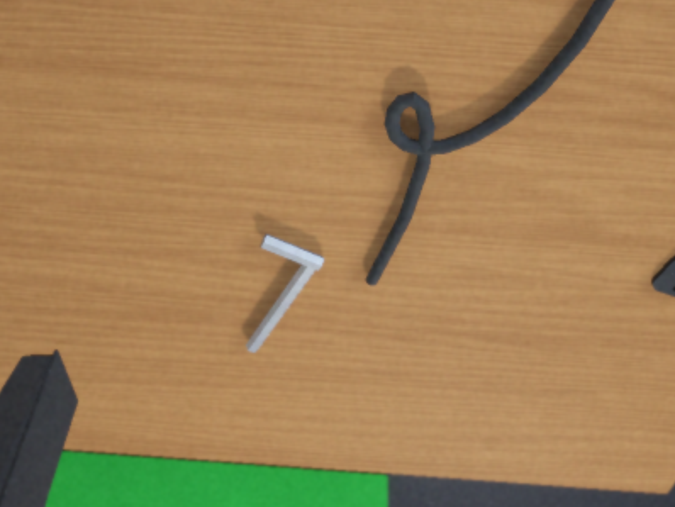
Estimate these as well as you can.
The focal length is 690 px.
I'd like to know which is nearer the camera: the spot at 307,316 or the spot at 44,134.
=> the spot at 44,134
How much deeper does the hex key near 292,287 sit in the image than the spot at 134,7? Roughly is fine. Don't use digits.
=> four inches
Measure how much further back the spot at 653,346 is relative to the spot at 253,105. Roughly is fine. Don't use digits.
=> four inches
